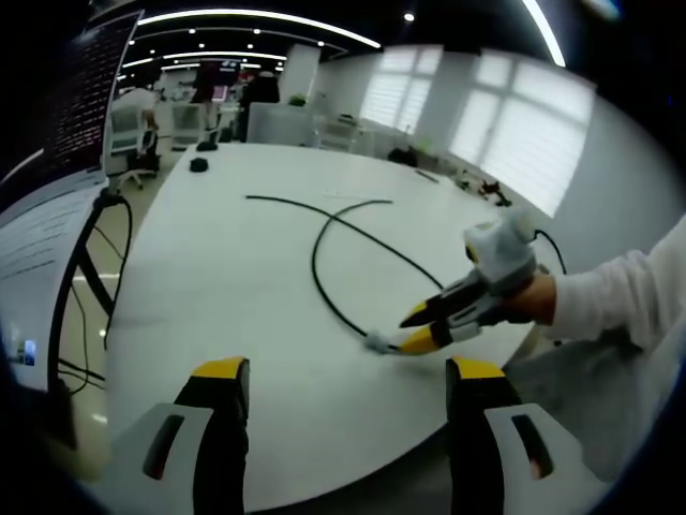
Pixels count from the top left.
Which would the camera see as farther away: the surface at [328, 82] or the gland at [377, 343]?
The surface at [328, 82] is further away.

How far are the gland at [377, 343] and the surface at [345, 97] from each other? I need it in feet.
About 17.3 ft.

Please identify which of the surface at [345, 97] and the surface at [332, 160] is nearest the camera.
The surface at [332, 160] is nearer the lens.

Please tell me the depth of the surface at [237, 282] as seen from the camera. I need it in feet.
1.0 ft, roughly.

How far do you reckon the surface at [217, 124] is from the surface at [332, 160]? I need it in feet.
I get 7.3 ft.

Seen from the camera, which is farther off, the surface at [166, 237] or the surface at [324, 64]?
It would be the surface at [324, 64].

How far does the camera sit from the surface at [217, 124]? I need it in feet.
Looks like 6.8 ft.

